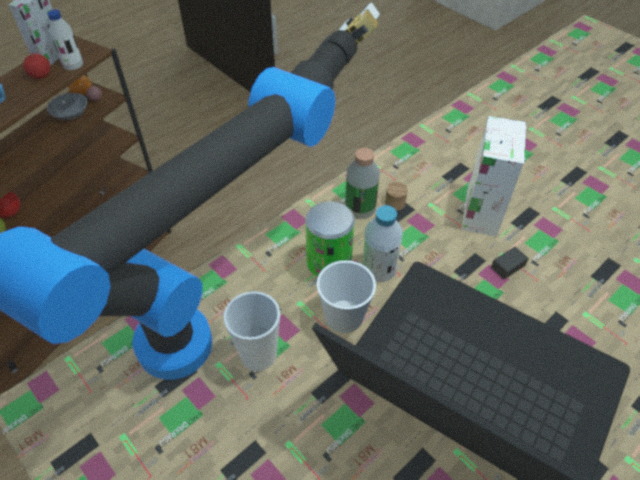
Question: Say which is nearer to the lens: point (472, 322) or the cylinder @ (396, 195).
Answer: The nearer one is point (472, 322).

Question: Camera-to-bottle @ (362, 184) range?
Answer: 0.933 metres or so.

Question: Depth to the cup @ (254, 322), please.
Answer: About 0.812 metres from the camera.

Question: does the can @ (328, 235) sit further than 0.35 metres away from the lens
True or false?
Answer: true

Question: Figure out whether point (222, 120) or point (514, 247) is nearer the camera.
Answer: The closer one is point (514, 247).

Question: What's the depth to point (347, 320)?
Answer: 0.815 metres or so.

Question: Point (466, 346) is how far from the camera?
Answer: About 0.825 metres.

